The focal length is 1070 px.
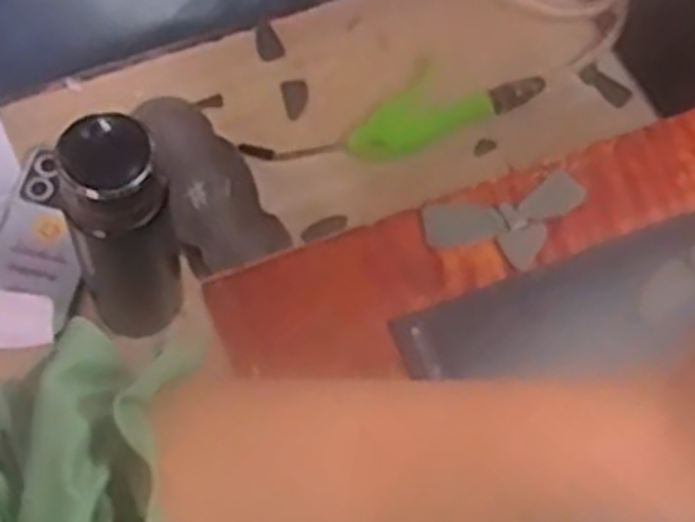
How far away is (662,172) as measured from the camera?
25.72 inches

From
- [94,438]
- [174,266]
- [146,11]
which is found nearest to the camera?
[94,438]

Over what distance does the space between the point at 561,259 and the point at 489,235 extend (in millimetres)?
45

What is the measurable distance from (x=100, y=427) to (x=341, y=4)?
791 mm

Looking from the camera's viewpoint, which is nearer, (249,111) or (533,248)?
(533,248)

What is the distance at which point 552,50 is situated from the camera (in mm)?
1016

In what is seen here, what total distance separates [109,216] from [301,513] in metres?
0.41

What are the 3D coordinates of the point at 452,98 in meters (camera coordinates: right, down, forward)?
(0.095, -0.147, 0.985)

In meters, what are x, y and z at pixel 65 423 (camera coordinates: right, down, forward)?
(-0.082, 0.047, 0.309)

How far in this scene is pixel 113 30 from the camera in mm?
1270

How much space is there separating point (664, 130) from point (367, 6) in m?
0.45

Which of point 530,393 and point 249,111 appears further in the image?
point 249,111

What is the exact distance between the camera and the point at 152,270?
2.777ft

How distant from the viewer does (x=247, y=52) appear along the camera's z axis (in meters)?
0.99

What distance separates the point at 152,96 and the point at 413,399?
68.1 centimetres

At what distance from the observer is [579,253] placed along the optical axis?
0.63 meters

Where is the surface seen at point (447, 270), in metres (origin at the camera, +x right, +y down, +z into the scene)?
(0.057, 0.006, 0.622)

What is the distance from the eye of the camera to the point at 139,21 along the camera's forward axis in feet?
4.22

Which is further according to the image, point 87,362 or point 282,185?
point 282,185

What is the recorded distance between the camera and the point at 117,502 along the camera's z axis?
0.30 meters

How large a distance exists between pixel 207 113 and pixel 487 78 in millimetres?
258

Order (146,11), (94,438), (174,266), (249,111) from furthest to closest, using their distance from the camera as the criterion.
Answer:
(146,11) → (249,111) → (174,266) → (94,438)

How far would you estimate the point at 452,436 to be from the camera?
0.32 metres
